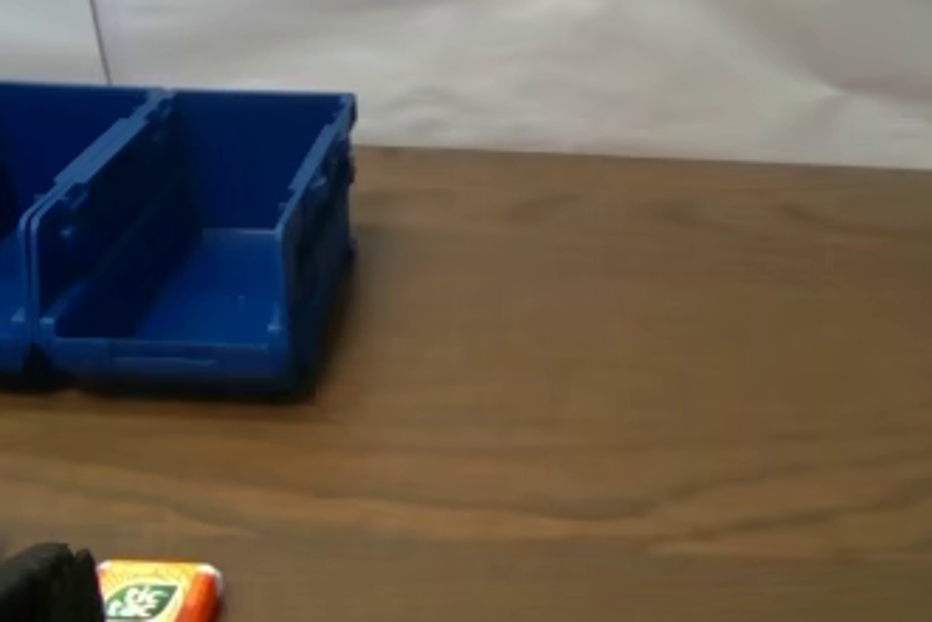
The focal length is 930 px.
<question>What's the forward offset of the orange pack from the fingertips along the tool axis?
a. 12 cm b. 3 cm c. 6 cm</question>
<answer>a</answer>
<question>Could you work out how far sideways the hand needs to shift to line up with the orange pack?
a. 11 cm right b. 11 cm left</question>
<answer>b</answer>
